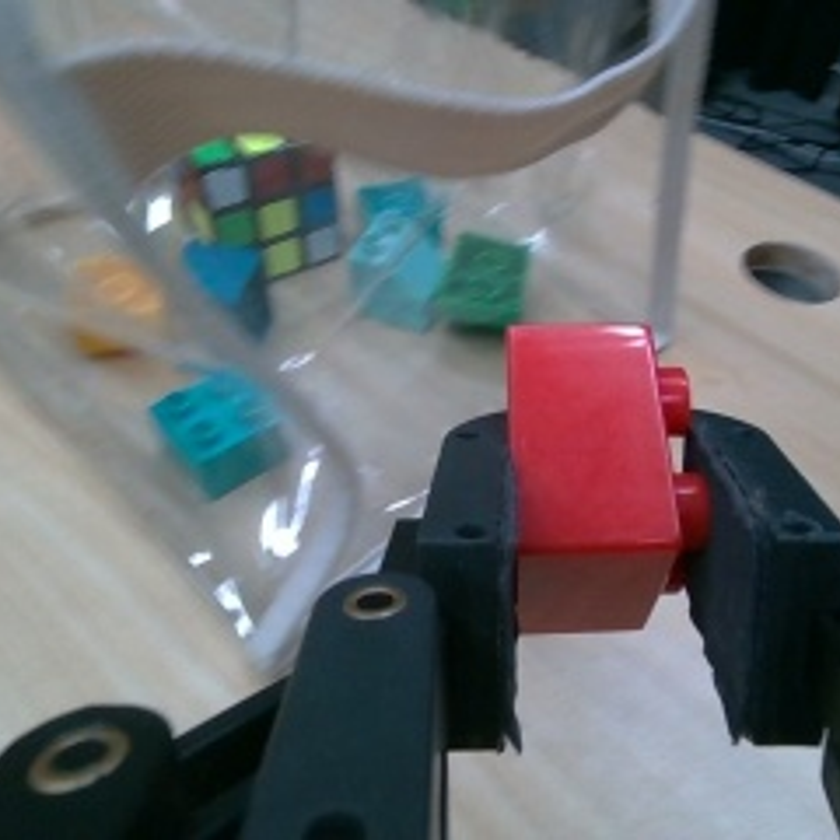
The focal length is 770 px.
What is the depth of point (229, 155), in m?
0.275
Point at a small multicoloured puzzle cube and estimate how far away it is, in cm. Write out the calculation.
Position in the image: (257, 190)
Opposite edges: (184, 213), (337, 200)
Span in pixels = √((337 - 184)² + (213 - 200)²) = 154 px
Physical span ≈ 5.9 cm
Depth = focal length × physical span / span in pixels = 770 × 5.9 / 154 = 29.5 cm
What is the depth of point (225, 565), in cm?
22.9
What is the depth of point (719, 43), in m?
1.915
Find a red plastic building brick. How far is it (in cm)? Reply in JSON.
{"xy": [614, 512], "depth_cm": 9.0}
